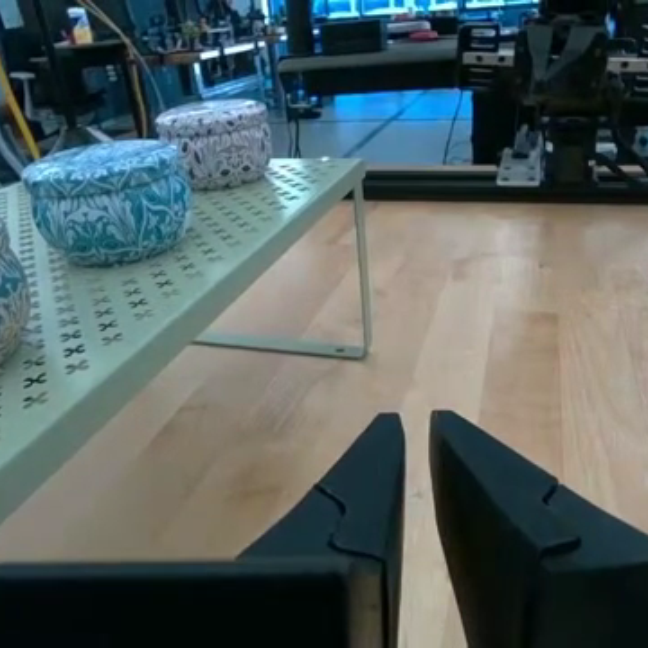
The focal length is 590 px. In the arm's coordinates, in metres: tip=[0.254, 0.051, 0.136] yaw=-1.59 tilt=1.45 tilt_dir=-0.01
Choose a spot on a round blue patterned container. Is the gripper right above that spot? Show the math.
Round blue patterned container: pixel (108, 189)
Where the gripper would land: below the image
Gap right in the image ≈ -0.099 m
Gap up in the image ≈ 0.123 m
Image right, in the arm's axes = (cos(yaw), sin(yaw)) = (cos(-1.59), sin(-1.59)) = (-0.019, -1.000)
Image up, in the arm's axes = (-sin(yaw), cos(yaw)) = (1.000, -0.019)
Move = gap right × image right + gap up × image up = -0.099 × (-0.019, -1.000) + 0.123 × (1.000, -0.019) = (0.125, 0.097) m
New position = tip + move = (0.254, 0.051) + (0.125, 0.097) = (0.379, 0.148) m
Distance to move = √(0.125² + 0.097²) = 0.158 m
Lined up (within 0.02 m)? 0.158 ≥ 0.02, so no
